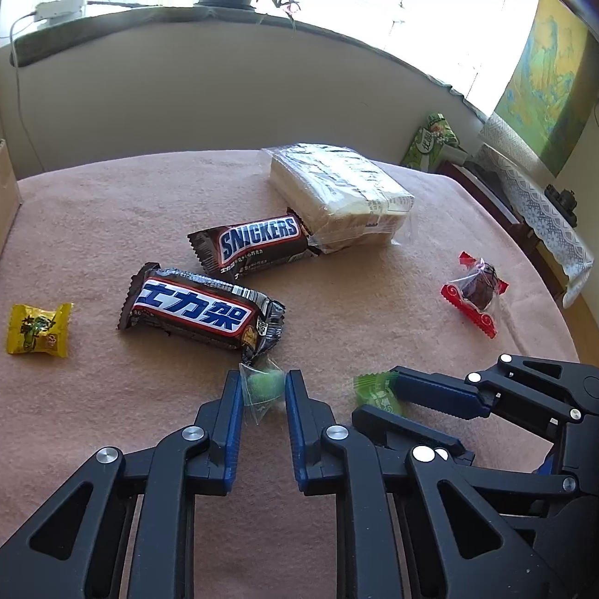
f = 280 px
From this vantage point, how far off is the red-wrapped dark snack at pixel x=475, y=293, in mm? Around 173 millimetres
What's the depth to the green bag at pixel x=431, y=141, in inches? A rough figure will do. Around 27 inches
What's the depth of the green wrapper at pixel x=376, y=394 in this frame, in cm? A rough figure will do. Around 13 centimetres
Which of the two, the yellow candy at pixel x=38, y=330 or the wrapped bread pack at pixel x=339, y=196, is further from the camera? The wrapped bread pack
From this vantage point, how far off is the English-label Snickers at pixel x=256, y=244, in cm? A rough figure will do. Around 16 centimetres
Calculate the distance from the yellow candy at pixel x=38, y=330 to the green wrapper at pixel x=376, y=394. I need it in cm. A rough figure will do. Around 18 centimetres
